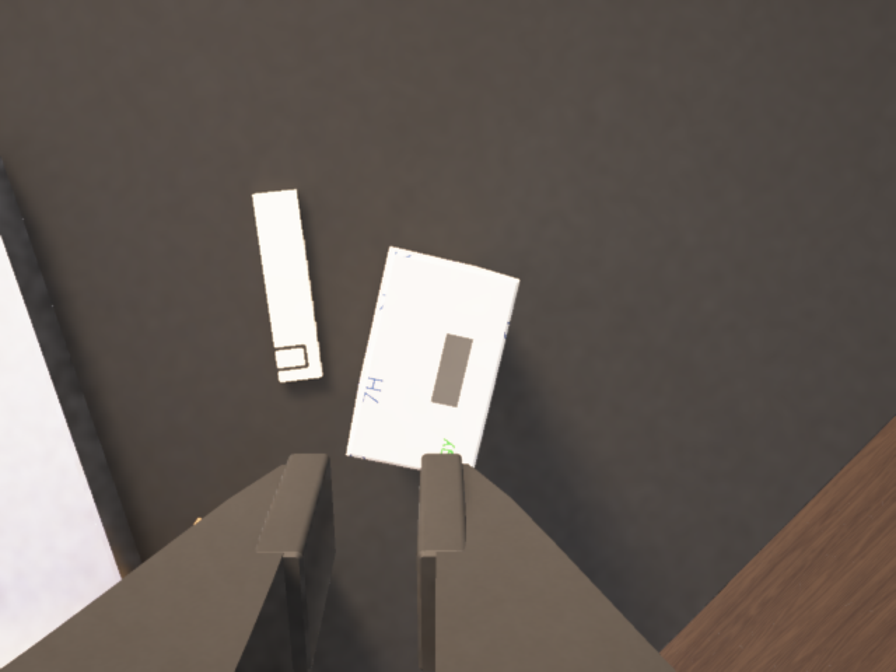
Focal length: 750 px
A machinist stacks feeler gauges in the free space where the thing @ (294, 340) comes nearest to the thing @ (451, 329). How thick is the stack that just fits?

~1.3 centimetres

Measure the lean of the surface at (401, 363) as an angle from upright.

~90°

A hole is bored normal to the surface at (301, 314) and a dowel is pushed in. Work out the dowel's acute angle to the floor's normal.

~0°

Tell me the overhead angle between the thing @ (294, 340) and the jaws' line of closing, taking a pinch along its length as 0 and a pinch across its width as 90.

~84°

